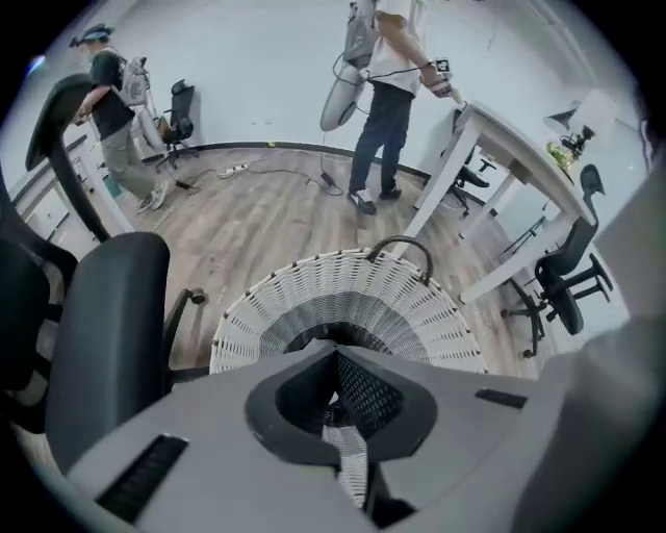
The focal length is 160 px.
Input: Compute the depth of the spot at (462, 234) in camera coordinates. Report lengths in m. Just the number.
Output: 1.161
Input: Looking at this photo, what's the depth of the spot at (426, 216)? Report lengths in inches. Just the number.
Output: 24.3
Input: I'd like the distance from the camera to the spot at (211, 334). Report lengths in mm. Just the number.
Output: 500
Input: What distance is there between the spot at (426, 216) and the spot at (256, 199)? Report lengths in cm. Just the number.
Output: 106.7
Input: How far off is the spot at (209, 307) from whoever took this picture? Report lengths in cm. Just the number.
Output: 55.6
